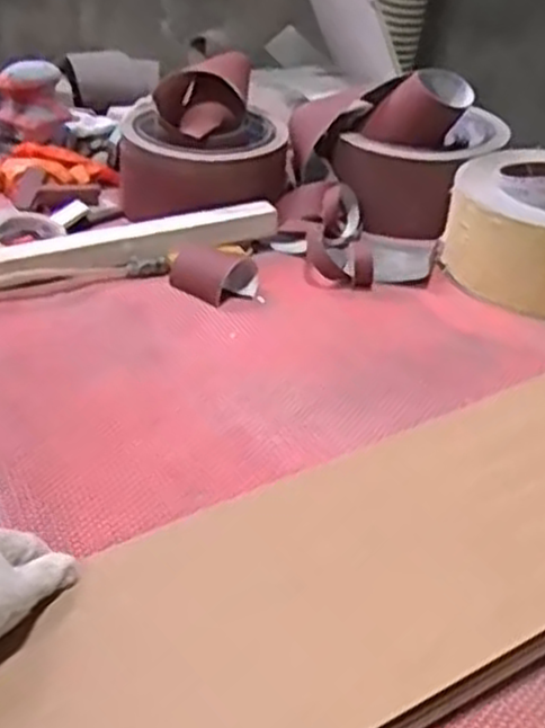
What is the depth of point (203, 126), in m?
1.156
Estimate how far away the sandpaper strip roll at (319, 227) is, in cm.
111.3
